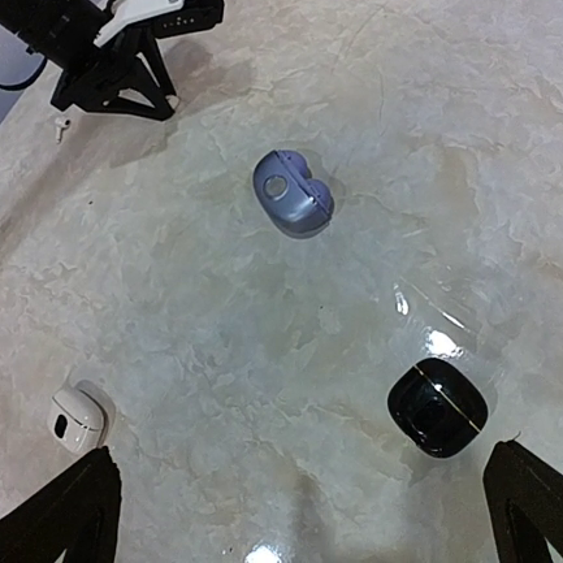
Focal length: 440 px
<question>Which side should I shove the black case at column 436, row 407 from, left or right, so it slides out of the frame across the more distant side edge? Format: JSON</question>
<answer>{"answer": "right"}</answer>
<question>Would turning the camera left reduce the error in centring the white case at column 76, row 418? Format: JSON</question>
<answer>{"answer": "yes"}</answer>
